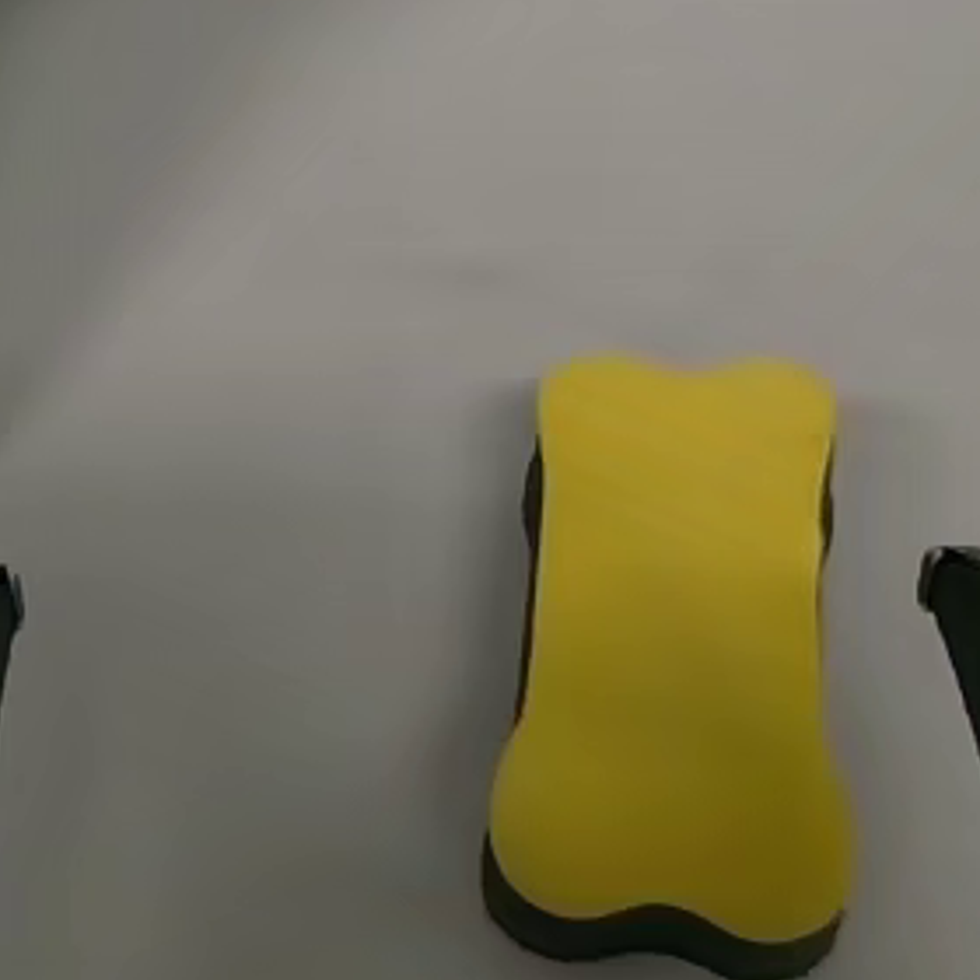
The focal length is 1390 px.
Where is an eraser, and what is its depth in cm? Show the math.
Pixel: (680, 663)
Edges: (665, 952), (678, 367)
Apparent size = √((678 − 665)² + (952 − 367)²) = 585 px
True size ≈ 6.7 cm
Depth = focal length × true size / apparent size = 1390 × 6.7 / 585 = 15.9 cm
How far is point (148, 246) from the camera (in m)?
0.20
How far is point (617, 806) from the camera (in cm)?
14.4
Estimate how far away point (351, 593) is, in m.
0.18
